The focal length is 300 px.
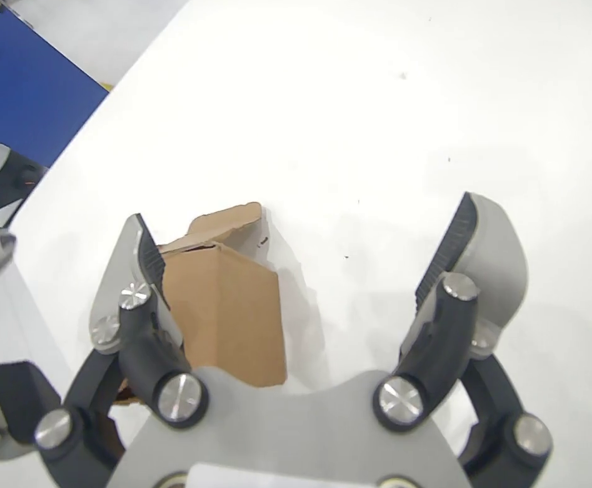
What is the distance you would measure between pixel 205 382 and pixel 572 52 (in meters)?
0.35

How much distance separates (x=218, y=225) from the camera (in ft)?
0.87

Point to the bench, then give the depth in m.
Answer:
(379, 67), 0.293 m

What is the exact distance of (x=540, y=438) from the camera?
0.227ft

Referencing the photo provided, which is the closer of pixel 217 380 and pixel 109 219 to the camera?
pixel 217 380

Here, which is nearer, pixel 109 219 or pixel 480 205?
pixel 480 205

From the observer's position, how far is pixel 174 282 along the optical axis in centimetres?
18.0

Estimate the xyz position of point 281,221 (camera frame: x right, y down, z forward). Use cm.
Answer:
(-1.0, -2.0, 27.2)

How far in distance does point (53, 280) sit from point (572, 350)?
0.50 m

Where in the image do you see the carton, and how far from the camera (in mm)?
(233, 311), 180 mm

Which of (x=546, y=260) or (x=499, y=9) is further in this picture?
(x=499, y=9)

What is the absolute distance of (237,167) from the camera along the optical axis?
1.040ft

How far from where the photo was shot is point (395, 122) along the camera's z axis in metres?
0.26

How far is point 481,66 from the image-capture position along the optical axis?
0.817ft

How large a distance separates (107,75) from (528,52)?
2858 mm

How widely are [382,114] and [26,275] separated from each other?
0.51 meters

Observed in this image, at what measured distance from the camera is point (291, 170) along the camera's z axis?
0.947 ft

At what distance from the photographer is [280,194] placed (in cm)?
28.3

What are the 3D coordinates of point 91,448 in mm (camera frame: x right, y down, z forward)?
(-45, 45, 68)
